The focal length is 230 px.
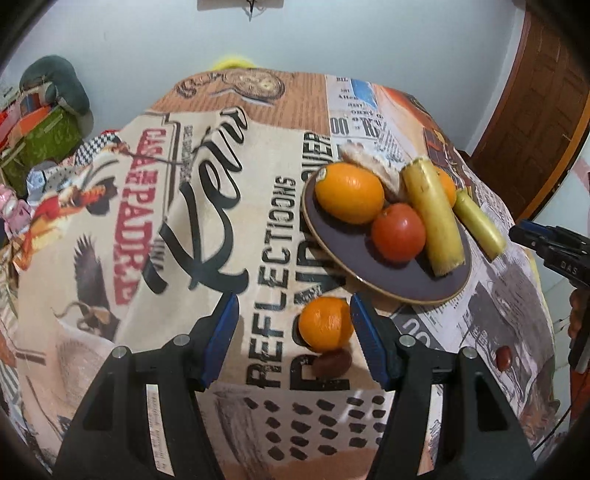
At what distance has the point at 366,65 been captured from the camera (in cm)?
98.7

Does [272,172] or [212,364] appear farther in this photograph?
[272,172]

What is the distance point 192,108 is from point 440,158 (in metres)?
0.439

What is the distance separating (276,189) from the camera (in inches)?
9.22

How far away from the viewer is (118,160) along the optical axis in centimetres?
19.9

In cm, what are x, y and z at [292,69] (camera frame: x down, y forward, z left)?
(-89.7, 96.8, 1.6)

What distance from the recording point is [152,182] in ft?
0.670

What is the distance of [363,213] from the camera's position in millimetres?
183

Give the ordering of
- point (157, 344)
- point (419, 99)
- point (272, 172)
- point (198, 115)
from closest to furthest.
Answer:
point (157, 344)
point (272, 172)
point (198, 115)
point (419, 99)

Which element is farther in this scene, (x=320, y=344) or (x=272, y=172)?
(x=272, y=172)

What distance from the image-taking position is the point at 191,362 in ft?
0.213

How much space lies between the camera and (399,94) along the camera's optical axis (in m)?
0.448

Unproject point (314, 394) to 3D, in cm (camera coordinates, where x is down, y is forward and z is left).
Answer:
(10.2, 12.3, -1.3)

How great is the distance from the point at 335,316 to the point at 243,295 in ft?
0.227

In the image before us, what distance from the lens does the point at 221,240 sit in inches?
7.29

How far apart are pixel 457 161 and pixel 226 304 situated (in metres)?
0.494

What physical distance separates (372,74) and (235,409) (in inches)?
59.49

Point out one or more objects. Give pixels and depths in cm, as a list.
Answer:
- small orange [325, 324]: 13.1 cm
- tablecloth [110, 258]: 14.6 cm
- dark plate [405, 284]: 16.8 cm
- small dark brown fruit [332, 362]: 13.0 cm
- red tomato [398, 232]: 16.5 cm
